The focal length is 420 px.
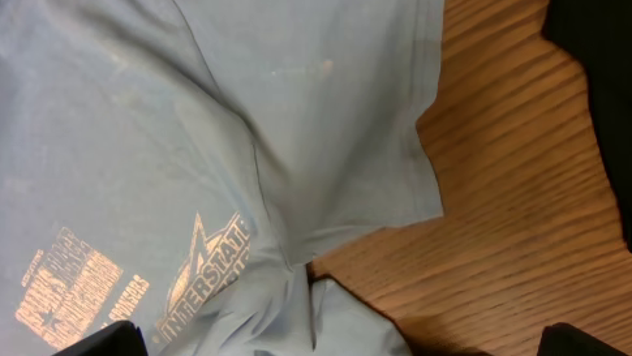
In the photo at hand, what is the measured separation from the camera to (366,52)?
0.777 feet

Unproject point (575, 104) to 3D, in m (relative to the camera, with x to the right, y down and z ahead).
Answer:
(0.144, -0.041, 0.227)

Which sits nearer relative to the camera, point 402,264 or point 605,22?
point 605,22

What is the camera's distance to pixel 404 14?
0.229 m

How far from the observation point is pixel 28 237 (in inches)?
11.78

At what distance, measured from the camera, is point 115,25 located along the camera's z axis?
254 millimetres

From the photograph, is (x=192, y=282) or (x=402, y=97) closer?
(x=402, y=97)

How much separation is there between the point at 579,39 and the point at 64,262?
349mm

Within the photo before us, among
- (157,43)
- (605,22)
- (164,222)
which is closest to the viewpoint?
(605,22)

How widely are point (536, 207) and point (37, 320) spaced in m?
0.355

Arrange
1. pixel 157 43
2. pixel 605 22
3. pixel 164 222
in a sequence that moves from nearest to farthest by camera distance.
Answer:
1. pixel 605 22
2. pixel 157 43
3. pixel 164 222

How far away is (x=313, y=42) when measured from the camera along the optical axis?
24.0 centimetres

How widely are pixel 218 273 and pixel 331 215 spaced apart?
3.47 inches

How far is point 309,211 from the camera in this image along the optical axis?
266mm

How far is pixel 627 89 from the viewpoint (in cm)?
21.3

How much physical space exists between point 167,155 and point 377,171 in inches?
5.16

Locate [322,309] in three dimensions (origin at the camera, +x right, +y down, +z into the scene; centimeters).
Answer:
(0.5, 8.8, 27.9)

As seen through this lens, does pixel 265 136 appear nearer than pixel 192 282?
Yes

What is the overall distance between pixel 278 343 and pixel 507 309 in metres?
0.149

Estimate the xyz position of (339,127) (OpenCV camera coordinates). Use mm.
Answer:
(14, -30, 250)

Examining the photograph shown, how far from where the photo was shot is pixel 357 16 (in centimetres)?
23.3

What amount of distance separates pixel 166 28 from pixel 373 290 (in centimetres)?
20.3

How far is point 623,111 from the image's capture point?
8.59 inches
